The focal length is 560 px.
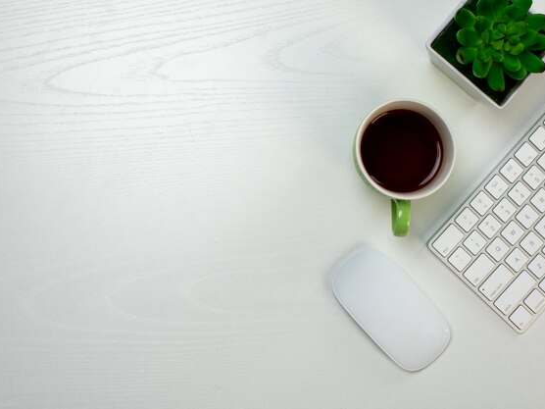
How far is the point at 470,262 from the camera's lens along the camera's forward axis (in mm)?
631

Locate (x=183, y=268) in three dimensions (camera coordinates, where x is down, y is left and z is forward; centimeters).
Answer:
(8, 11, 67)

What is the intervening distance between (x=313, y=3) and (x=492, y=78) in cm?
23

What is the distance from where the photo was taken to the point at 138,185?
68cm

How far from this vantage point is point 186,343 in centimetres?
67

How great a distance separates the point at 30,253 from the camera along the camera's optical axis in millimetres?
681

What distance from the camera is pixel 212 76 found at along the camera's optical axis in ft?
2.22

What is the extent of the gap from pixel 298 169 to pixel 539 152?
272 mm

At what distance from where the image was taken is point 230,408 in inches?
26.1

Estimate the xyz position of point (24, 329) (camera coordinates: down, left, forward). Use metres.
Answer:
(0.15, 0.30, 0.67)

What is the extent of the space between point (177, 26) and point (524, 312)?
0.52 metres

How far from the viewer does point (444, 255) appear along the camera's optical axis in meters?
0.63

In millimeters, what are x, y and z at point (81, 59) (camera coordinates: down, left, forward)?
(-177, 233, 683)

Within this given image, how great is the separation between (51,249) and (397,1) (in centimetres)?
52

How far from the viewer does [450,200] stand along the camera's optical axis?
2.18 ft

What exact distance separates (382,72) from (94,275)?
0.42 meters

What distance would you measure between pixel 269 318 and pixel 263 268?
0.06 m

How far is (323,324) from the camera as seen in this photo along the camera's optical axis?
66cm
